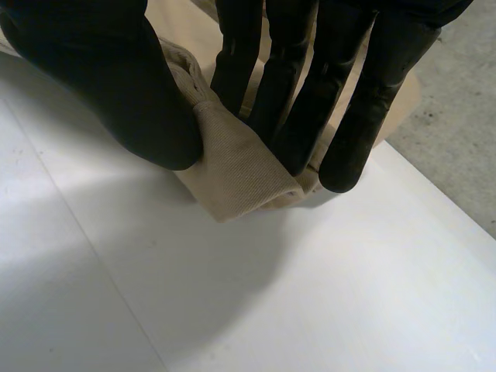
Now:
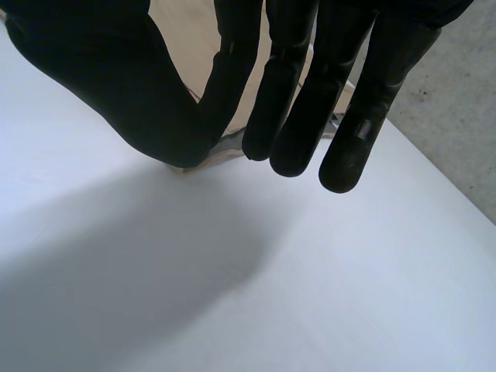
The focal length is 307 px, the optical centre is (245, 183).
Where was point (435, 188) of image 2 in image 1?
[451, 223]
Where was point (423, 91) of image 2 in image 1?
[429, 113]
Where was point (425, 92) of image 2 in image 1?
[430, 114]
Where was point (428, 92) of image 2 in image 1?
[434, 114]
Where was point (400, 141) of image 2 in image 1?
[405, 168]
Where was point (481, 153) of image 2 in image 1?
out of view
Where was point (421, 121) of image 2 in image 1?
[428, 146]
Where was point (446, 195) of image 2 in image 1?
[464, 231]
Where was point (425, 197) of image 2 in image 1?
[440, 233]
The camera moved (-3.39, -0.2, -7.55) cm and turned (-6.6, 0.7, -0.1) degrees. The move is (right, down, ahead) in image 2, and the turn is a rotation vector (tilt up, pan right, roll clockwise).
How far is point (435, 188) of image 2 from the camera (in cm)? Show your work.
Same point in image 1: (451, 223)
Lens distortion: small
Without the rotation = (451, 223) rotated by (6.6, -0.7, 0.1) degrees = (444, 188)
Disparity in x = 444 - 435 = 9 px, too small to triangulate
Depth by eye ≈ 52.4 cm
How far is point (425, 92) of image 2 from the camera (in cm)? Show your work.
Same point in image 1: (430, 114)
Lens distortion: small
Without the rotation = (430, 114) rotated by (6.6, -0.7, 0.1) degrees = (431, 77)
Disparity in y = 77 - 92 = -15 px
Pixels from centre = 77 - 183 = -106 px
Depth = (focal length * move down - pixels from centre * move ahead) / disparity = (307 * (-0.2) - (-106) * (-7.55)) / (-15) = (-61.4 - 800.3) / (-15) = -861.7 / (-15) = 57.4 cm
